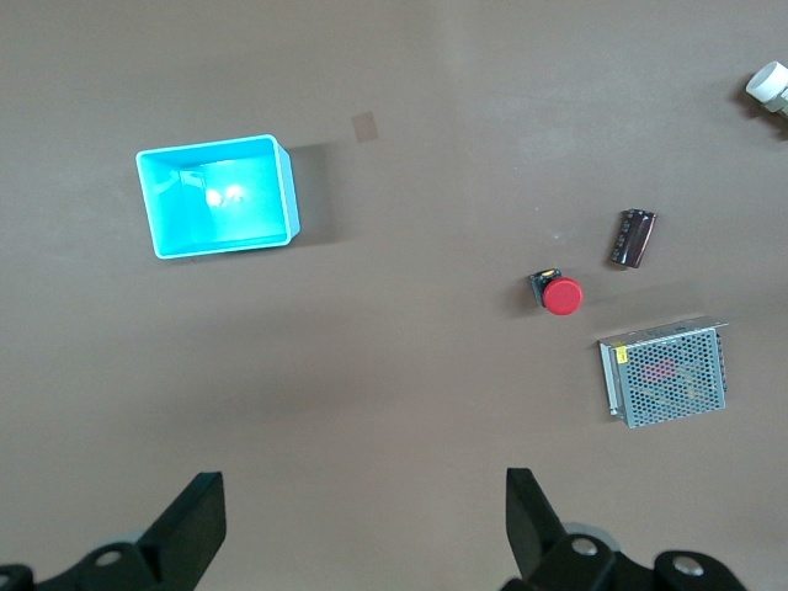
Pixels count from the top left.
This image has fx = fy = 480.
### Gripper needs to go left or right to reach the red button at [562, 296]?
right

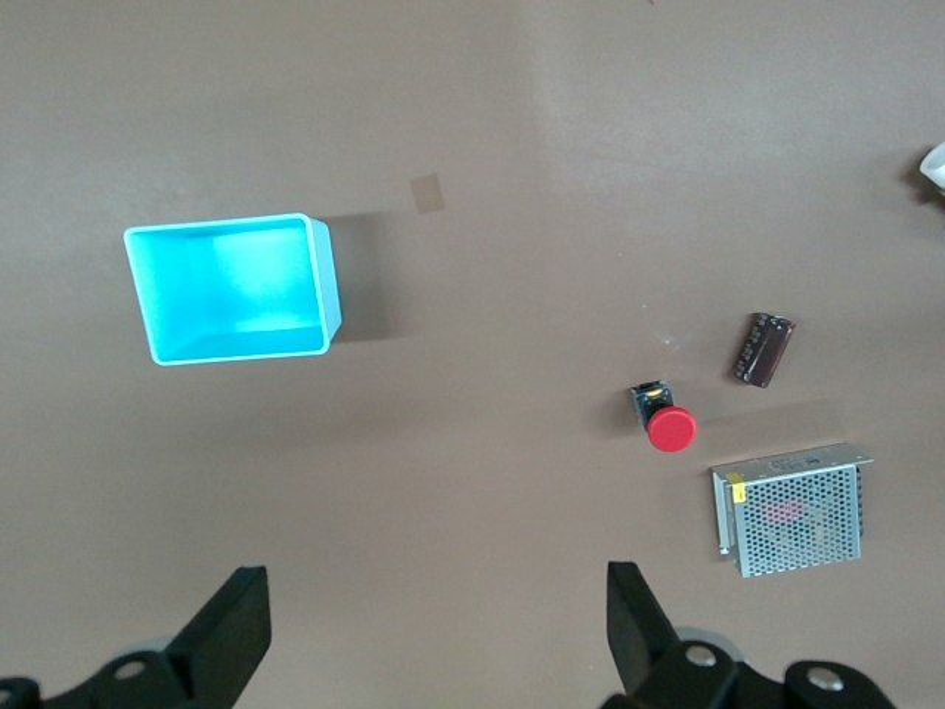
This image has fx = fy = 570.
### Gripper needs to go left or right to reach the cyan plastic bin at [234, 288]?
left

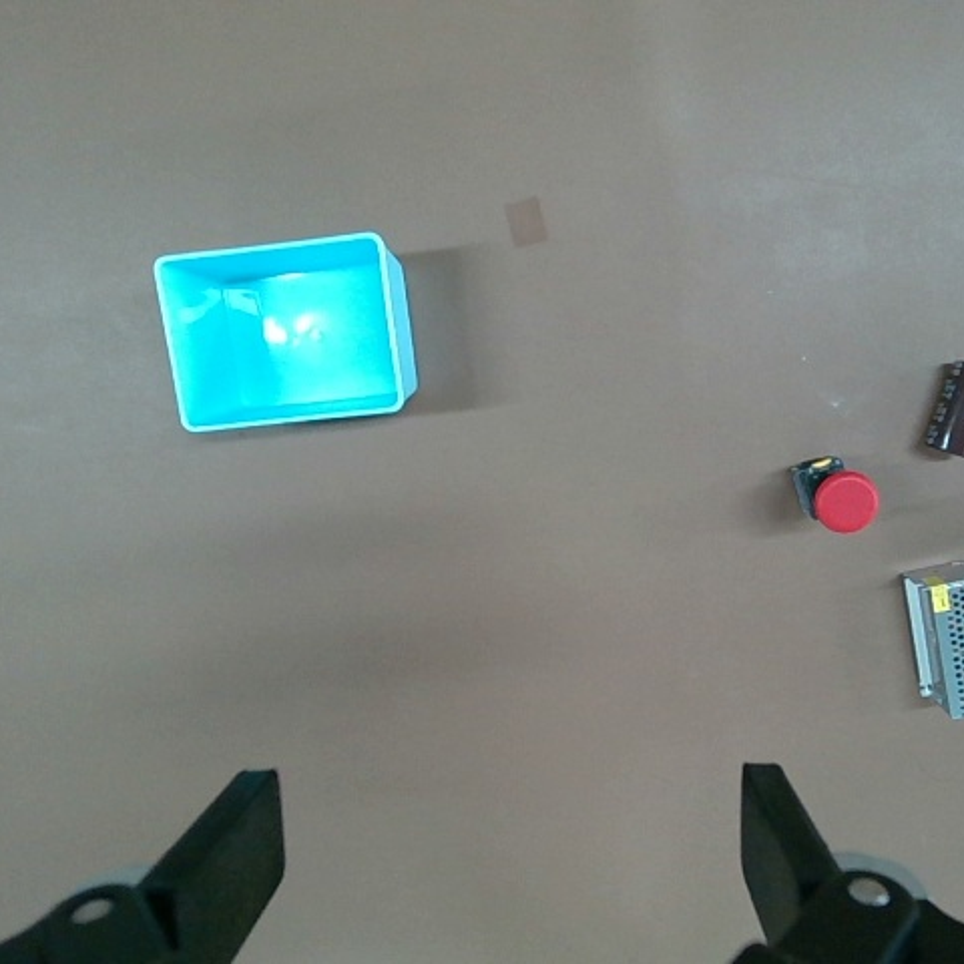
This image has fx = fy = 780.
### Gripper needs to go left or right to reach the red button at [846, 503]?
right

